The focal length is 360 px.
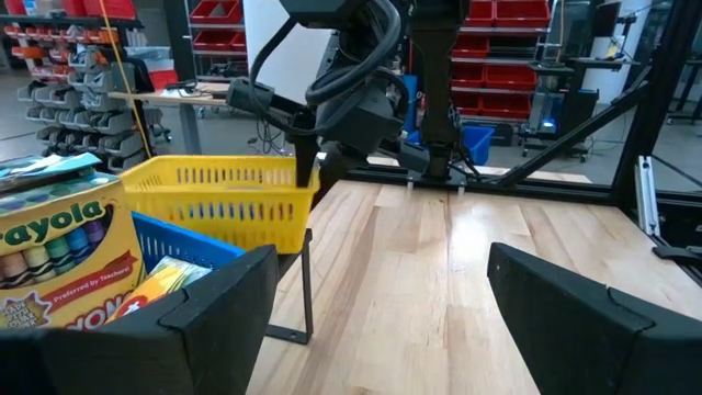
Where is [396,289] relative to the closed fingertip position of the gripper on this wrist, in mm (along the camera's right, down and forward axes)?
(45, 96, 353)

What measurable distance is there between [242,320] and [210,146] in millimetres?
3760

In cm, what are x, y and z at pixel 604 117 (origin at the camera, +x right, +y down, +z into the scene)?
(46.5, -15.3, 65.0)

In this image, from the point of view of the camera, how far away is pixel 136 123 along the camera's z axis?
266.0 cm

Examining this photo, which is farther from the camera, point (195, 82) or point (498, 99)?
point (498, 99)

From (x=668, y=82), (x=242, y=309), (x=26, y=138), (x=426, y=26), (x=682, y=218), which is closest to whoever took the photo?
(x=242, y=309)

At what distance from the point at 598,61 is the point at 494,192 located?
3.252 meters

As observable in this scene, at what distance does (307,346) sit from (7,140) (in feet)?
15.668

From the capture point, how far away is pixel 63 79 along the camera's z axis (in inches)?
99.60

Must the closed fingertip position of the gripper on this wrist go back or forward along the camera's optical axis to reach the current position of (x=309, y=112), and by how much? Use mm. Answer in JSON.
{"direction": "forward", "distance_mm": 186}

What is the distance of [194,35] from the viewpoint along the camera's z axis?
4552 mm

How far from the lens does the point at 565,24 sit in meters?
3.623

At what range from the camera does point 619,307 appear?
65mm

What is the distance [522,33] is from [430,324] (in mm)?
4062

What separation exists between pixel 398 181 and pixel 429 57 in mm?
294

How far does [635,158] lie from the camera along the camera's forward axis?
2.149 feet

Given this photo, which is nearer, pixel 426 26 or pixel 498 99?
pixel 426 26

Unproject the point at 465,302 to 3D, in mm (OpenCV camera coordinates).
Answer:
(139, 126, 440)

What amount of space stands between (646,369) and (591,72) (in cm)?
423.3

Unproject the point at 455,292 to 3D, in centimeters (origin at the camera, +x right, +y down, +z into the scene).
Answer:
(13.1, 11.8, 45.7)

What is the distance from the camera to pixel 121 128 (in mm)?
2580

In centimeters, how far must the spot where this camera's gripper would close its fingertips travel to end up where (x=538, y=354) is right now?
4.6

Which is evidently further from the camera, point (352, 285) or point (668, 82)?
point (668, 82)

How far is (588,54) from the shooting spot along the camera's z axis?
3.296 m

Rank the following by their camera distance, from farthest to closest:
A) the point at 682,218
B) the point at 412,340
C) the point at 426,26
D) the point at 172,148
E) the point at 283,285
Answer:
the point at 172,148, the point at 682,218, the point at 426,26, the point at 283,285, the point at 412,340

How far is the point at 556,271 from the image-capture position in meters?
0.083

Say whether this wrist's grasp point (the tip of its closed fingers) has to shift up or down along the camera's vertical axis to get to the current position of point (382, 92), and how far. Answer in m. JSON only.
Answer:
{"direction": "up", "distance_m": 0.100}
